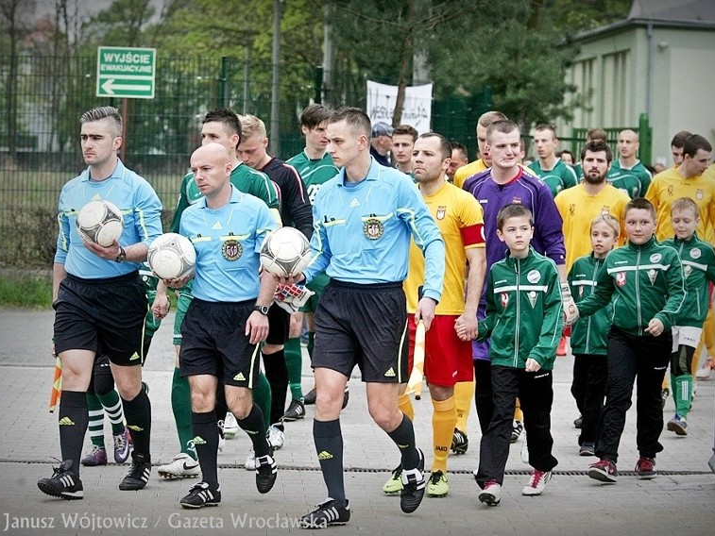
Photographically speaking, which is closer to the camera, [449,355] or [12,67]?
[449,355]

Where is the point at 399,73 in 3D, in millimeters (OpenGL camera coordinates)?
(597, 2801, -18544)

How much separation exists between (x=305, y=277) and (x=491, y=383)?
1.51m

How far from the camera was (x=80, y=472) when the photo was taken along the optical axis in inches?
317

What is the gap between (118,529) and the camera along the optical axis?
6.50 meters

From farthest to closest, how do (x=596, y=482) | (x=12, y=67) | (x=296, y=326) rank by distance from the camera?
(x=12, y=67)
(x=296, y=326)
(x=596, y=482)

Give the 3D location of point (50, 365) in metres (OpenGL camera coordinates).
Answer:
(-2.85, -0.91, -11.99)

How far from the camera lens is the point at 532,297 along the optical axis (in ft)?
24.7

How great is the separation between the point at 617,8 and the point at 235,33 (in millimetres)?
18667

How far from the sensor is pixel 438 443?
25.4ft

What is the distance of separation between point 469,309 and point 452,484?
126 cm

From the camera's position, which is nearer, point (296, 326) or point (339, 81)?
point (296, 326)

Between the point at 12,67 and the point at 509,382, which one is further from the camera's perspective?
the point at 12,67

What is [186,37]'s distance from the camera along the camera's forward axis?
142 ft

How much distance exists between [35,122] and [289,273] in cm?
1026

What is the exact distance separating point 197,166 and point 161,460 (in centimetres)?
226

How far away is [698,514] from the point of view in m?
7.33

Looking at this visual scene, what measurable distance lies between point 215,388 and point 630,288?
2.82 metres

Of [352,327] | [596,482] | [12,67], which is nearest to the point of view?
[352,327]

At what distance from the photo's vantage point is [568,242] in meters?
10.8

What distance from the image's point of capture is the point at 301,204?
29.3 ft

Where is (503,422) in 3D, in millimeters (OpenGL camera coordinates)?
(846, -893, -7461)

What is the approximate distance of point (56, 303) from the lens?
7.53m
